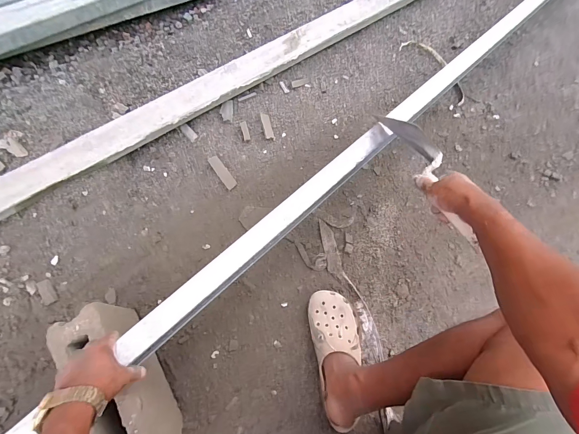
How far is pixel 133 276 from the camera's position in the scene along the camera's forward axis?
0.748 m

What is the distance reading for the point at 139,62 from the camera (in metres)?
0.898

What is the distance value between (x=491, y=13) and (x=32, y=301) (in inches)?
70.51

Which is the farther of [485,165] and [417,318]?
[485,165]

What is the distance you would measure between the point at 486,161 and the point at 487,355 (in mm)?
691

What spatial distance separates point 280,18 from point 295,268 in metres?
0.814

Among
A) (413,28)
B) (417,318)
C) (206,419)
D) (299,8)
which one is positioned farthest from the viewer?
(413,28)

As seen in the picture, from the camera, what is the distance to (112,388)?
415 millimetres

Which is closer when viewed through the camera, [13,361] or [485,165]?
[13,361]

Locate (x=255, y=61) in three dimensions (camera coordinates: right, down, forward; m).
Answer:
(-0.102, -0.461, 0.900)

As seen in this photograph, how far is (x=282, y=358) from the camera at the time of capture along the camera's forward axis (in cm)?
71.7

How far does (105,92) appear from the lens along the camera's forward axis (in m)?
0.879

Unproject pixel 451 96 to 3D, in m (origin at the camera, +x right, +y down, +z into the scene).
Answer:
(0.548, -0.409, 1.027)

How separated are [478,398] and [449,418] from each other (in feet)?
0.150

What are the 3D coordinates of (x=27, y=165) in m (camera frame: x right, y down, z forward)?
(-0.641, -0.127, 0.745)

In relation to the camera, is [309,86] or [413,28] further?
[413,28]

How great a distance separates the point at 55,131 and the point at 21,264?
0.352 metres

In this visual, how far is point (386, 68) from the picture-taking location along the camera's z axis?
41.53 inches

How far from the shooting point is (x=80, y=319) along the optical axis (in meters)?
0.559

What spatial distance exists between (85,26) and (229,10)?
41.7 cm

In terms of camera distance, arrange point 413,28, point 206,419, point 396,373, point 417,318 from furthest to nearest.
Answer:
1. point 413,28
2. point 417,318
3. point 206,419
4. point 396,373

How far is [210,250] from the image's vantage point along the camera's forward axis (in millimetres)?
786

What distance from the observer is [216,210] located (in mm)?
822
